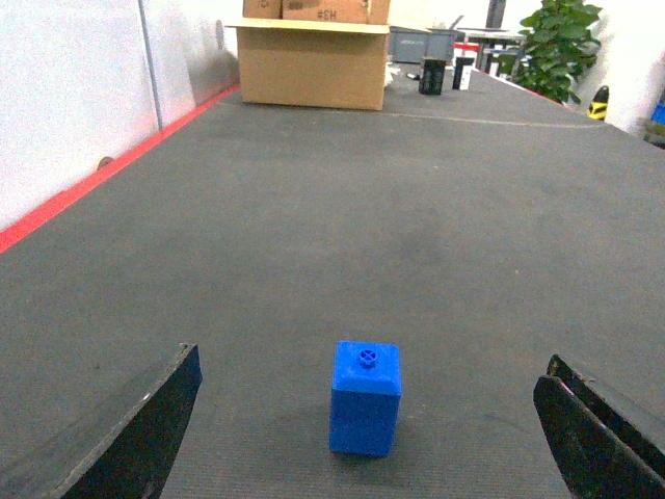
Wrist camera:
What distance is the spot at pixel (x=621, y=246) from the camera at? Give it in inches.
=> 24.5 in
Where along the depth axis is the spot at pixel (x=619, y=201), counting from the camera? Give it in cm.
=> 78.9 cm
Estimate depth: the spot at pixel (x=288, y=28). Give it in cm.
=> 117.2 cm
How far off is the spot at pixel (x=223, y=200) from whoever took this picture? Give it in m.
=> 0.702 m
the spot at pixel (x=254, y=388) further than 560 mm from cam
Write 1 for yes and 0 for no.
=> 0
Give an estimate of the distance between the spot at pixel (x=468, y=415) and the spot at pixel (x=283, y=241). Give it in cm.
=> 34.3 cm
